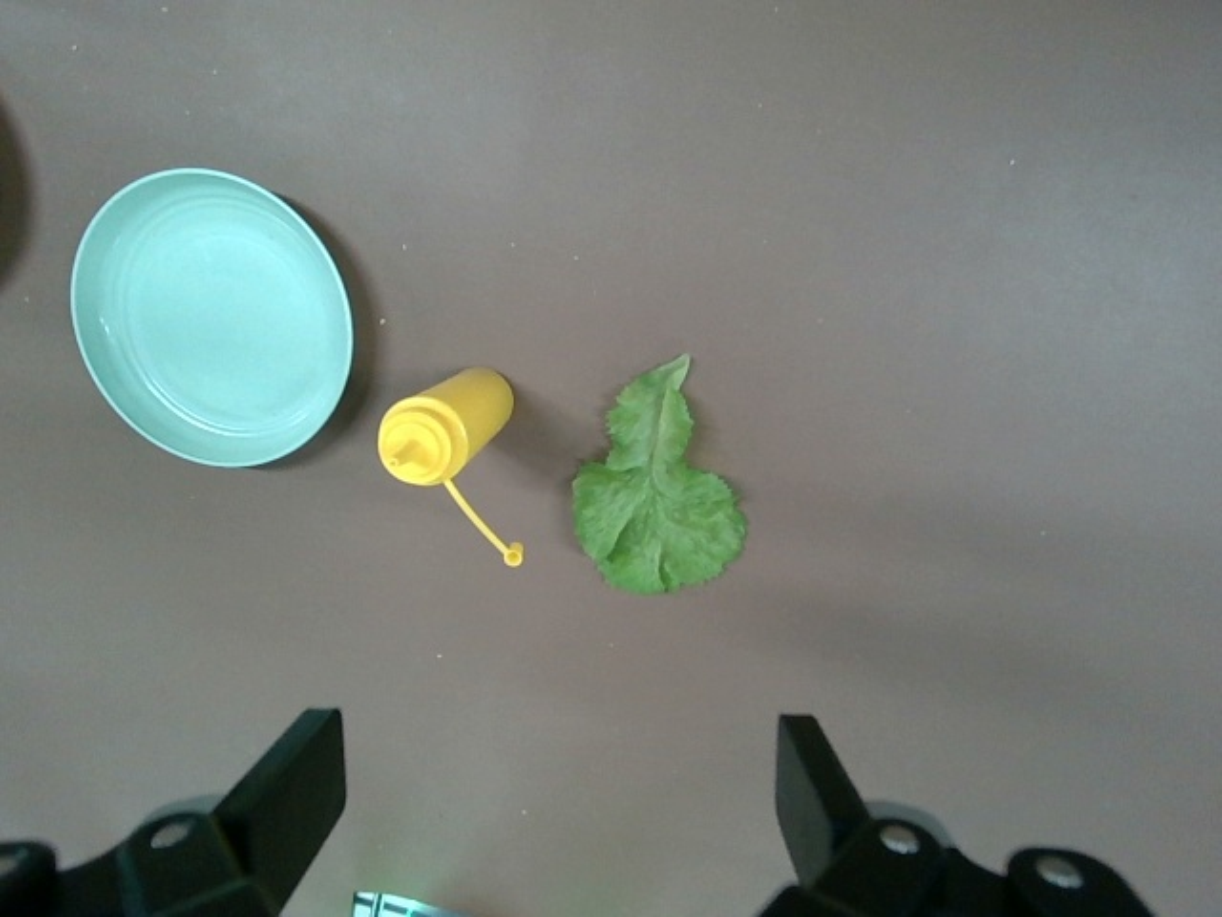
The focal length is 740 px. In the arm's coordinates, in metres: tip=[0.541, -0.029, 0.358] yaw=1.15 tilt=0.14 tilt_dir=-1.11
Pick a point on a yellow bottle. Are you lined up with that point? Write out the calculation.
Yellow bottle: at (434, 430)
Where the gripper would land: (641, 433)
Error right in the picture ≈ -0.097 m
Error up in the picture ≈ 0.028 m
Picture right, in the arm's axes = (cos(yaw), sin(yaw)) = (cos(1.15), sin(1.15)) = (0.408, 0.913)
Picture up, in the arm's axes = (-sin(yaw), cos(yaw)) = (-0.913, 0.408)
Move = error right × picture right + error up × picture up = -0.097 × (0.408, 0.913) + 0.028 × (-0.913, 0.408) = (-0.065, -0.077) m
Goal = tip + move = (0.541, -0.029) + (-0.065, -0.077) = (0.476, -0.106) m
Distance to move = √((-0.065)² + (-0.077)²) = 0.101 m
Lined up (within 0.02 m)? 0.101 ≥ 0.02, so no
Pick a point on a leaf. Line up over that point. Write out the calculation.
Leaf: at (659, 520)
Where the gripper would land: (641, 433)
Error right in the picture ≈ 0.013 m
Error up in the picture ≈ -0.062 m
Picture right, in the arm's axes = (cos(yaw), sin(yaw)) = (cos(1.15), sin(1.15)) = (0.408, 0.913)
Picture up, in the arm's axes = (-sin(yaw), cos(yaw)) = (-0.913, 0.408)
Move = error right × picture right + error up × picture up = 0.013 × (0.408, 0.913) + (-0.062) × (-0.913, 0.408) = (0.062, -0.013) m
Goal = tip + move = (0.541, -0.029) + (0.062, -0.013) = (0.603, -0.042) m
Distance to move = √(0.062² + (-0.013)²) = 0.063 m
Lined up already (within 0.02 m)? 0.063 ≥ 0.02, so no
